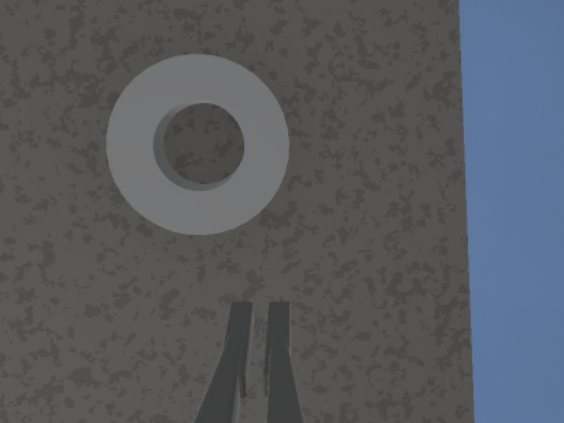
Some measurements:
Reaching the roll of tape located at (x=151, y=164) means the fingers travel 41 millimeters left, 24 millimeters up and 46 millimeters forward.
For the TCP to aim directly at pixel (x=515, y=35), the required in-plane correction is 99 millimeters right and 62 millimeters up.
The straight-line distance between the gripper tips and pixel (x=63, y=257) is 97 millimeters.
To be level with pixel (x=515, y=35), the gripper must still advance 93 millimeters.
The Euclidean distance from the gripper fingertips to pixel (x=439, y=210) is 97 millimeters.
